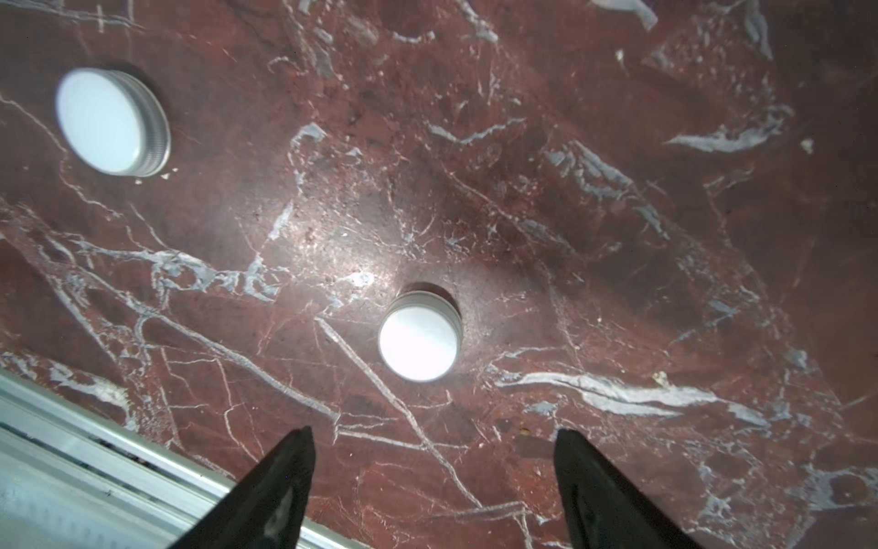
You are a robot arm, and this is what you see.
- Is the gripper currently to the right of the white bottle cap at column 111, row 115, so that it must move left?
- yes
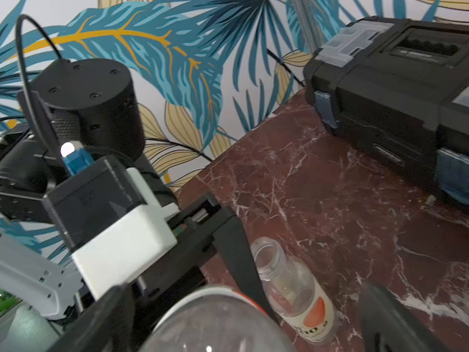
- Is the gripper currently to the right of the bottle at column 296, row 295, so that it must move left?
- no
